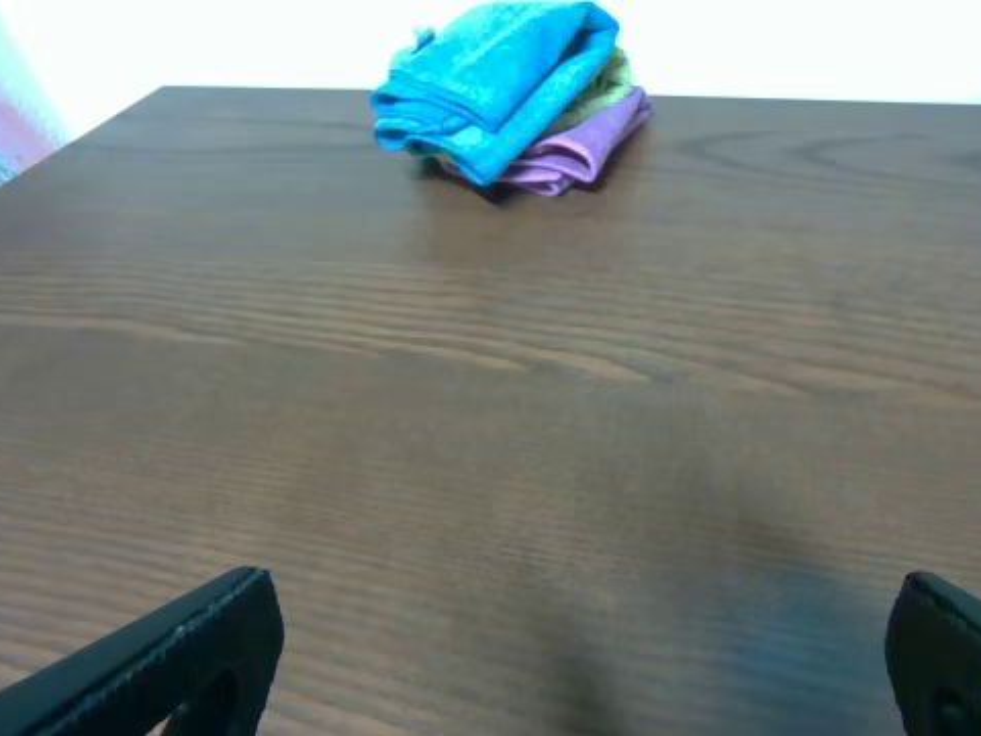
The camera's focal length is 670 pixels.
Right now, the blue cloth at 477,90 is 15 in from the gripper tips.
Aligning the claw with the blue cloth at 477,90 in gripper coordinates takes 2 in left and 2 in up.
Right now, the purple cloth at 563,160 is 15 in from the gripper tips.
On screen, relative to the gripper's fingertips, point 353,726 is lower.
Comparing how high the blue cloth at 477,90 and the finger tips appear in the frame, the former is higher.
